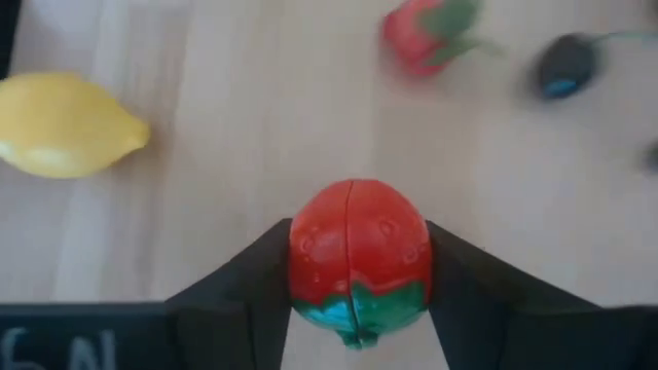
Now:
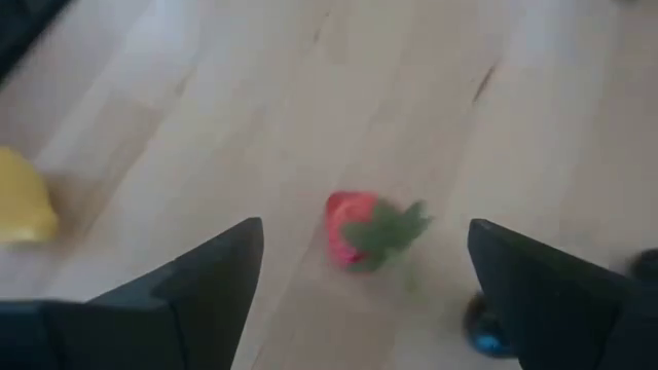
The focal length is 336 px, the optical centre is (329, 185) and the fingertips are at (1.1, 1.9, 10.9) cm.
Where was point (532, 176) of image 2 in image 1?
out of view
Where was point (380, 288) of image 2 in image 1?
[451, 85]
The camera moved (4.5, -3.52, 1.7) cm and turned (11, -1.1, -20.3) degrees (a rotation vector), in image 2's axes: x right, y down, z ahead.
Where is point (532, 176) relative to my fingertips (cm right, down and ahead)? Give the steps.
In image 1: out of view, so can't triangulate
Depth ≈ 14.6 cm
Right of the camera = (x - centre x) · depth / focal length = (532 - 329) · 14.6 / 336 = 8.8 cm
Down from the camera = (y - centre y) · depth / focal length = (176 - 185) · 14.6 / 336 = -0.4 cm
From the fingertips = (right, down, depth) - fingertips = (8.8, -0.4, 14.6) - (1.1, 1.9, 10.9) = (7.7, -2.3, 3.7) cm
Is that point where the fingertips would close? no
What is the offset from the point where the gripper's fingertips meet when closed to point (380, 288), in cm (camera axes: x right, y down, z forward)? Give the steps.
In image 1: (451, 85)
Lens distortion: small
Without the rotation = (451, 85) rotated by (-11, 1.1, 20.3) degrees = (471, 199)
Shift in x = 471 - 380 = 91 px
Pixels from centre = 471 - 329 = 142 px
Depth = (focal length · move right - pixels from centre · move ahead) / shift = (336 · 4.5 - 142 · 1.7) / 91 = (1512 - 241.4) / 91 = 1270.6 / 91 = 14.0 cm
Right of the camera = (x - centre x) · depth / focal length = (380 - 329) · 14.0 / 336 = 2.1 cm
Down from the camera = (y - centre y) · depth / focal length = (288 - 185) · 14.0 / 336 = 4.3 cm
From the fingertips = (right, down, depth) - fingertips = (2.1, 4.3, 14.0) - (1.1, 1.9, 10.9) = (1.0, 2.4, 3.1) cm
Is that point where the fingertips would close? no
